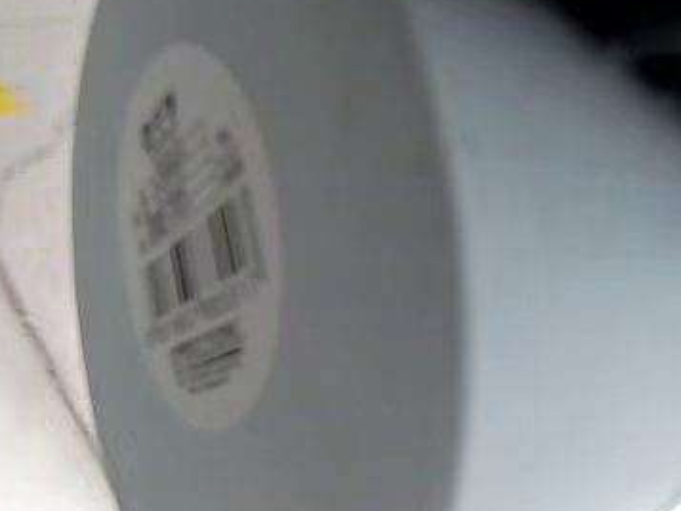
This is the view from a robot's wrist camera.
Operator: What depth would a depth sensor at the camera report for pixel 212,466? Use a full sentence.
Robot: The distance between the lens and pixel 212,466 is 2.6 inches.
Operator: I'd like to know which is nearer the camera: pixel 193,351 or pixel 405,88. Use a full sentence.
Robot: Looking at pixel 193,351 and pixel 405,88, what sits nearer the lens is pixel 405,88.
Operator: In this picture, how far from the camera is pixel 81,265? Use a full sentence.
Robot: Along the camera's viewing axis, pixel 81,265 is 3.5 inches out.
Operator: Distance of pixel 88,82 from camera < 7.6 inches? (Y/N)
Robot: Y.
Operator: So how far is pixel 405,88 from pixel 212,466? Use a full sentence.
Robot: Pixel 212,466 lies at a distance from pixel 405,88 of about 1.7 inches.
Operator: Can you tell how far pixel 138,138 is from the camera? Use a full sentence.
Robot: Along the camera's viewing axis, pixel 138,138 is 2.9 inches out.
Operator: Is the gap between the camera and pixel 418,313 smaller than 0.9 inches? (Y/N)
Robot: N.
